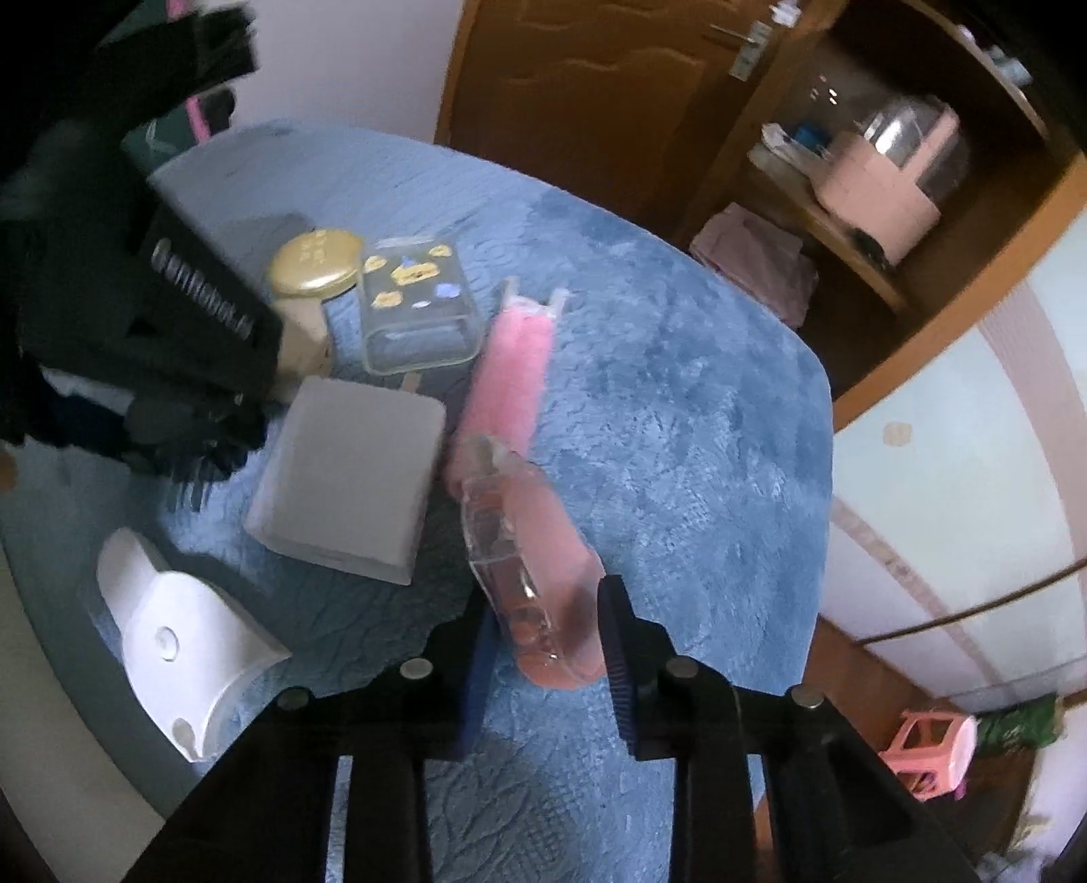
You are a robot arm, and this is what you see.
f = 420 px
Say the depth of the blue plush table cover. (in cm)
18.7 centimeters.
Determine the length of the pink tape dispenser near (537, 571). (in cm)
8.3 centimeters.
